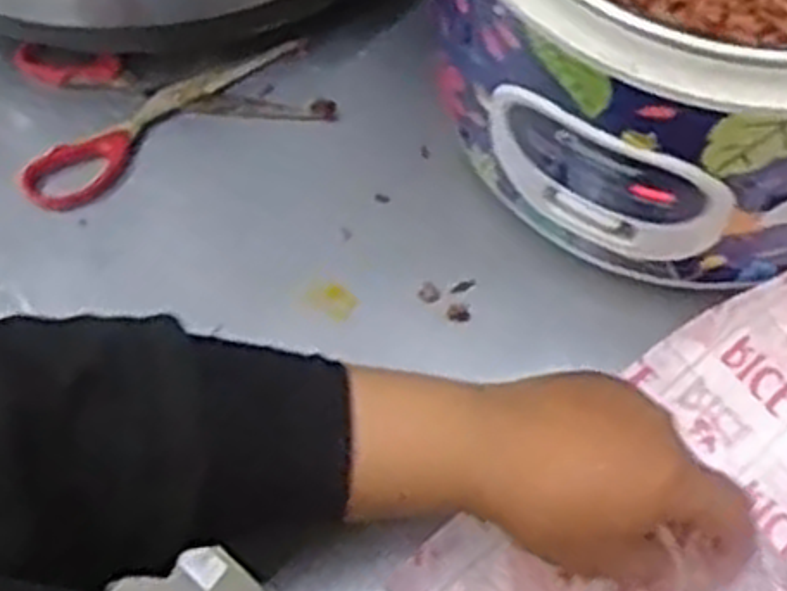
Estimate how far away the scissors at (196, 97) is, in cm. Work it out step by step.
Opposite edges: (31, 202), (325, 101)
Actual span across the view ~ 15.5 cm
Span in pixels = sqrt((325 - 31)**2 + (202 - 101)**2) = 311 px
Focal length ~ 1240 px
Distance = focal length * actual span / span in pixels = 1240 * 15.5 / 311 = 61.8 cm
